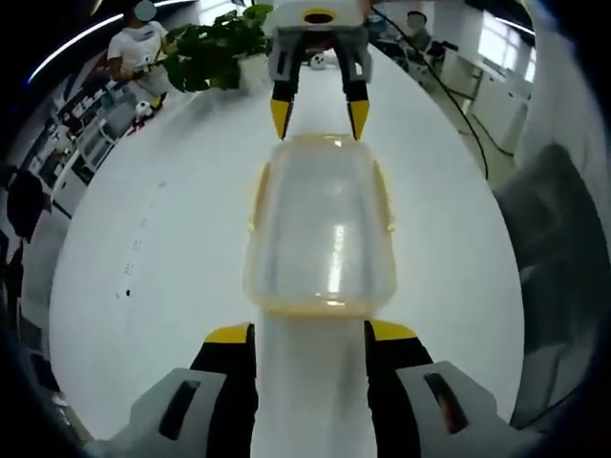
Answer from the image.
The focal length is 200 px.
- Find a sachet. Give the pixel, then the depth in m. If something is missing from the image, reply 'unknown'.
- unknown
